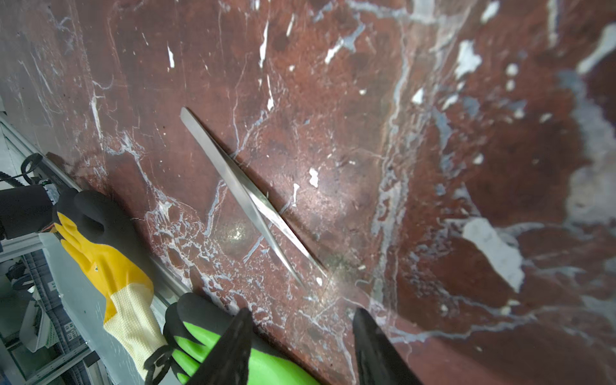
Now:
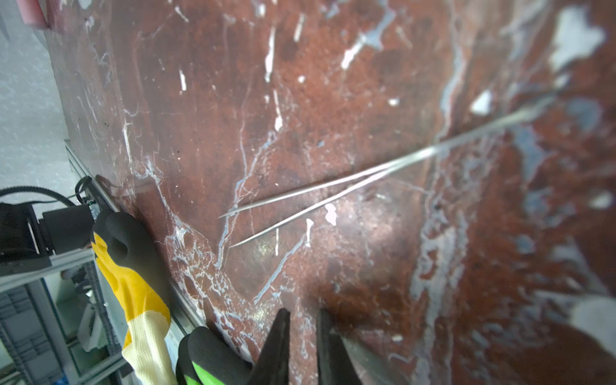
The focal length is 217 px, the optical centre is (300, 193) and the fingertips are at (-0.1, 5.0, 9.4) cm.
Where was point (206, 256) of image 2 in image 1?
[194, 226]
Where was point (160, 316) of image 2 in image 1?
[144, 288]
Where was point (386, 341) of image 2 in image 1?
[353, 271]
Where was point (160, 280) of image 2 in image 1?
[141, 256]
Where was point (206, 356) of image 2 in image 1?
[197, 315]
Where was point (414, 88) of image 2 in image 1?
[377, 83]
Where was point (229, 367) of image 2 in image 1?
[221, 320]
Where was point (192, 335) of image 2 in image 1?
[181, 300]
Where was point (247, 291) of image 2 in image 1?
[237, 253]
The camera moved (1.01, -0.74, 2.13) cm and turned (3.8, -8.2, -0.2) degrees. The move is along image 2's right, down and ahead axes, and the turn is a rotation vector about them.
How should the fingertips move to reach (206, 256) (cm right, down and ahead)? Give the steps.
In image 1: (194, 226)
Lens distortion: small
Corrected for the turn = (194, 226) rotated by (-3.8, 8.2, 0.2) degrees = (229, 238)
Shift in x = 229 − 206 = 23 px
Pixels from centre = 229 − 300 = -71 px
Depth = (focal length × move right − pixels from centre × move ahead) ÷ shift = (217 × 1.01 − (-71) × 2.13) ÷ 23 = (219.17 − (-151.23)) ÷ 23 = 370.4 ÷ 23 = 16.1 cm
Right of the camera ≈ -6.9 cm
Down from the camera ≈ 4.3 cm
Offset = (right, down, depth) − fingertips = (-6.9, 4.3, 16.1) − (-0.1, 5.0, 9.4) = (-6.8, -0.7, 6.7) cm
Would closing now pinch that exact spot? no
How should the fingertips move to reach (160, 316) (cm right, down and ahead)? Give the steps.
In image 1: (144, 288)
Lens distortion: small
Corrected for the turn = (144, 288) rotated by (-3.8, 8.2, 0.2) degrees = (183, 296)
Shift in x = 183 − 160 = 23 px
Pixels from centre = 183 − 300 = -117 px
Depth = (focal length × move right − pixels from centre × move ahead) ÷ shift = (217 × 1.01 − (-117) × 2.13) ÷ 23 = (219.17 − (-249.21)) ÷ 23 = 468.38 ÷ 23 = 20.4 cm
Right of the camera ≈ -13.1 cm
Down from the camera ≈ 10.9 cm
Offset = (right, down, depth) − fingertips = (-13.1, 10.9, 20.4) − (-0.1, 5.0, 9.4) = (-13.0, 5.9, 11.0) cm
Would closing now pinch that exact spot? no
